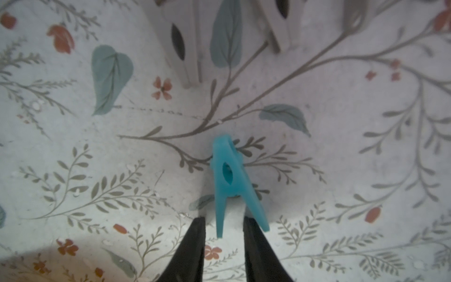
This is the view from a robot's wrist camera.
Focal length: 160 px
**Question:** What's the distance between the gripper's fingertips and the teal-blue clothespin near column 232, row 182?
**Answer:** 36 mm away.

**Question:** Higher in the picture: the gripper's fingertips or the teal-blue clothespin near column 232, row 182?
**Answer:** In the picture, the teal-blue clothespin near column 232, row 182 appears higher than the gripper's fingertips.

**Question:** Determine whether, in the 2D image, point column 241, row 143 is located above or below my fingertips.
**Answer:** Point column 241, row 143 appears above the fingertips in the 2D image.

